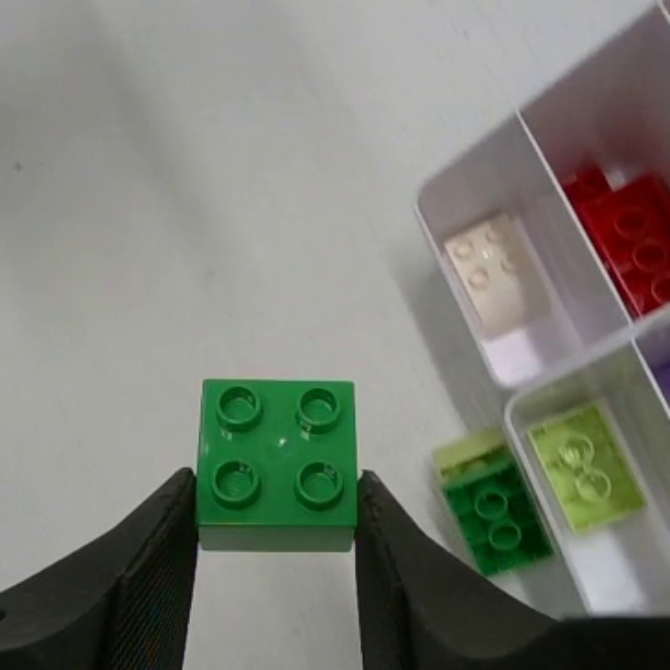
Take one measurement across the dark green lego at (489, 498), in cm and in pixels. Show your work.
Physical size ≈ 5.8 cm
Edge pixels: (463, 440), (519, 566)
Size in the image = √((519 − 463)² + (566 − 440)²) = 138 px
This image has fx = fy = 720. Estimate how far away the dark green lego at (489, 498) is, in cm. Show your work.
Distance = focal length × physical size ÷ size in the image = 720 × 5.8 ÷ 138 = 30.3 cm
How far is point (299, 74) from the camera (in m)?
0.40
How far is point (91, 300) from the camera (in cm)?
41.7
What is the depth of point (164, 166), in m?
0.42
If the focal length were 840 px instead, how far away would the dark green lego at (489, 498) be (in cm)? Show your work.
Distance = focal length × physical size ÷ size in the image = 840 × 5.8 ÷ 138 = 35.3 cm
